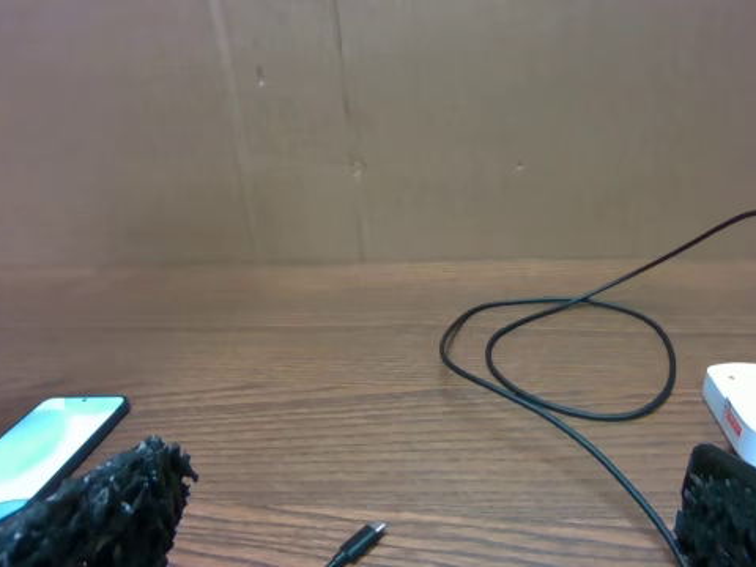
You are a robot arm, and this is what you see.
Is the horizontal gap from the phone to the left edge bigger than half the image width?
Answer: No
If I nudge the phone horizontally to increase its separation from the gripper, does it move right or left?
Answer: Left
